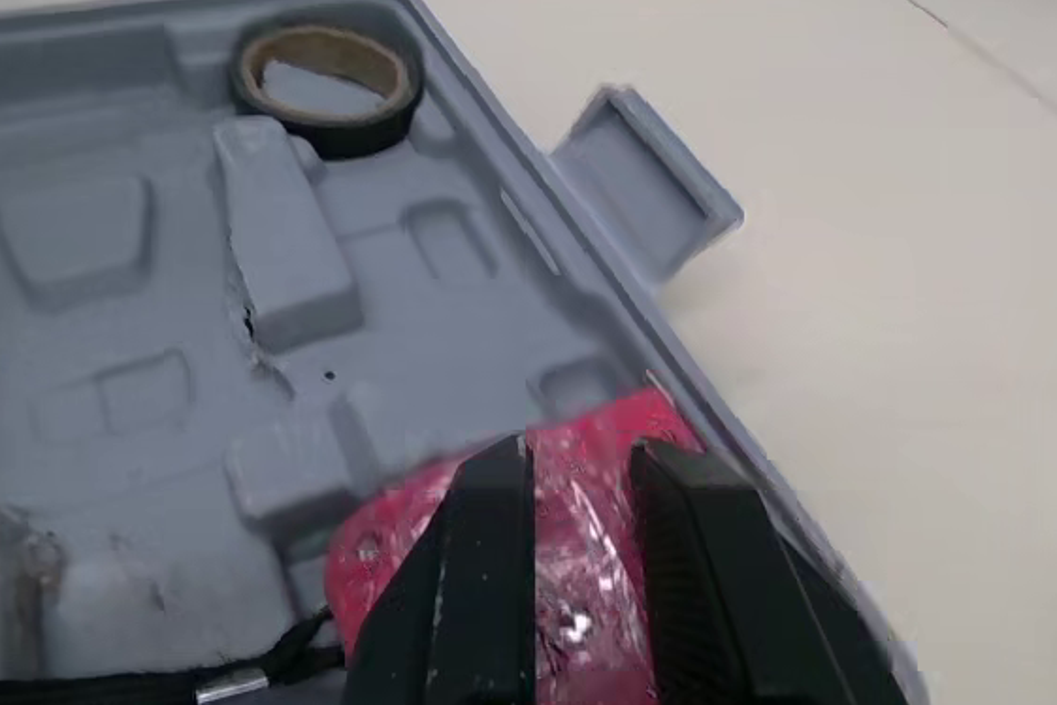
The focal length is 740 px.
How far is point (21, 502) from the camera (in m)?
0.112
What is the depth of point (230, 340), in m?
0.133
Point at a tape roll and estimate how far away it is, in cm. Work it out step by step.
Position in the image: (313, 49)
Endpoints: (239, 48), (409, 126)
Size in pixels = sqrt((409 - 239)**2 + (126 - 48)**2) = 187 px
Physical size ~ 4.3 cm
Distance = focal length * physical size / size in pixels = 740 * 4.3 / 187 = 17.0 cm
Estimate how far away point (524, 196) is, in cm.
14.4
